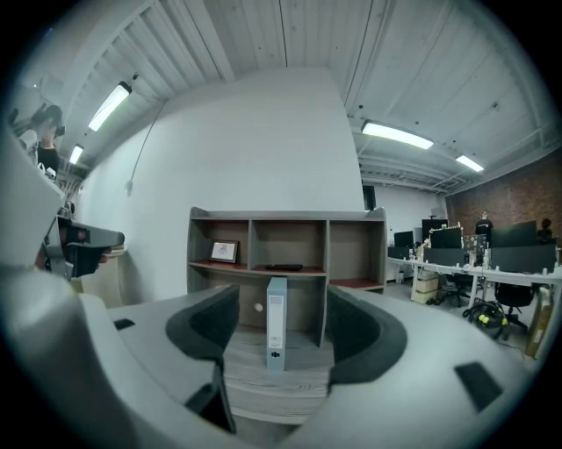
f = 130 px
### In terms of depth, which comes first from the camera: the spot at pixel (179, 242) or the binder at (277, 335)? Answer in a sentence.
The binder at (277, 335) is nearer the lens.

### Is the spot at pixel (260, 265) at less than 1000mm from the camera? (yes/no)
Yes

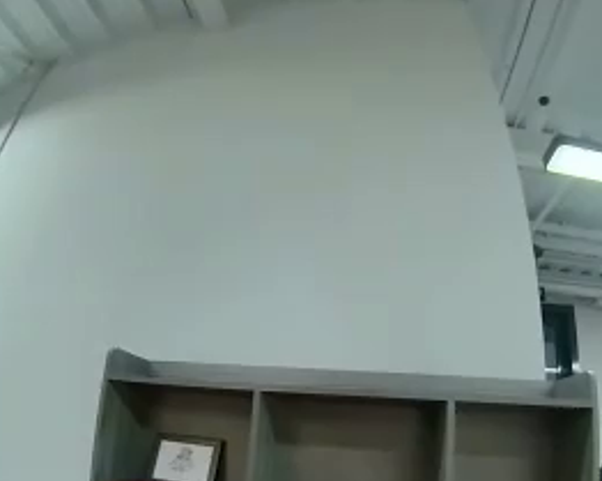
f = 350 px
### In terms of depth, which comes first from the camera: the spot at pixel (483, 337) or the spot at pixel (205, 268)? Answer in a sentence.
The spot at pixel (483, 337) is nearer the lens.

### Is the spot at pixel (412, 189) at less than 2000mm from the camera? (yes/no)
Yes

